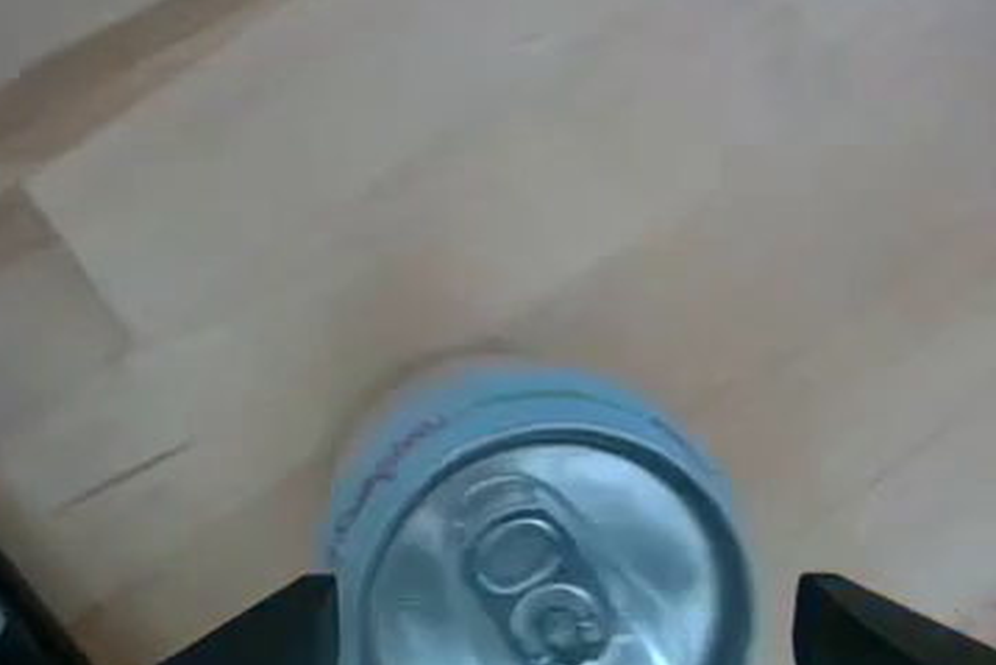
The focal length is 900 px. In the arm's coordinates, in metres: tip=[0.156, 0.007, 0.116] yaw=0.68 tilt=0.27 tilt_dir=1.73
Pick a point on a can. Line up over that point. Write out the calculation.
Can: at (535, 557)
Going straight down, the gripper lands at: (496, 535)
Offset right in the image: about 0.007 m
Offset up in the image: about -0.004 m
Image right, in the arm's axes = (cos(yaw), sin(yaw)) = (cos(0.68), sin(0.68)) = (0.778, 0.629)
Image up, in the arm's axes = (-sin(yaw), cos(yaw)) = (-0.629, 0.778)
Move = offset right * image right + offset up * image up = 0.007 * (0.778, 0.629) + (-0.004) * (-0.629, 0.778) = (0.008, 0.001) m
New position = tip + move = (0.156, 0.007) + (0.008, 0.001) = (0.164, 0.008) m
Length of the move = sqrt(0.008^2 + 0.001^2) = 0.008 m
Already lined up (within 0.02 m)? 0.008 < 0.02, so yes
